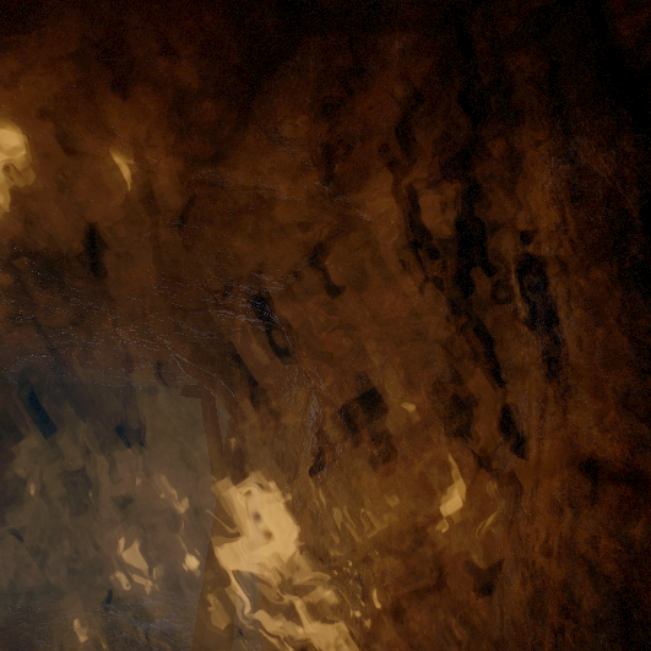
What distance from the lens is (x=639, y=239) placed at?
1.32 meters

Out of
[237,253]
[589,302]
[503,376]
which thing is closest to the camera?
[589,302]

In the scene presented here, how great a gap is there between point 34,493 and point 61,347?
17.0 ft

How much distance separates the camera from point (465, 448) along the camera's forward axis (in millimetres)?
2237

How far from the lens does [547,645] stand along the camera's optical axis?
4.82 ft

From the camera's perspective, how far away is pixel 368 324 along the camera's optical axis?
9.87 ft

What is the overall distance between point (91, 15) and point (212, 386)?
523cm

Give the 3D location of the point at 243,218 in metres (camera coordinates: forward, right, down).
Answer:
(2.35, -0.51, -0.66)

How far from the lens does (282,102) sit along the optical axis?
4.94 feet

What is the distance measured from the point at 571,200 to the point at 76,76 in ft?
6.49

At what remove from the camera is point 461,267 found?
2.43 metres

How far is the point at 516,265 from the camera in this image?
2.10 meters

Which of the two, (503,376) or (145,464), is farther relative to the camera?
(145,464)

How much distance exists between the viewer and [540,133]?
63.4 inches

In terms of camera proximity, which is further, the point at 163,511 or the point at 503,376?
the point at 163,511

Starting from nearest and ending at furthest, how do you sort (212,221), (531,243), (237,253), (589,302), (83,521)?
(589,302), (531,243), (212,221), (237,253), (83,521)

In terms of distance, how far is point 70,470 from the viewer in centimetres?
940

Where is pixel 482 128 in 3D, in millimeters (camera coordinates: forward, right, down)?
(1557, 620, -786)

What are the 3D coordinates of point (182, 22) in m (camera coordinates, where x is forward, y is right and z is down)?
(1.17, -0.45, -0.96)

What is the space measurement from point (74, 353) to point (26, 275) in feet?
11.1

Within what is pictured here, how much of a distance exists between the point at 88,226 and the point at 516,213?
2.64 m

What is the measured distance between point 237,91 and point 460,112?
857 mm

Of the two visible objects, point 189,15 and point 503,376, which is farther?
point 503,376
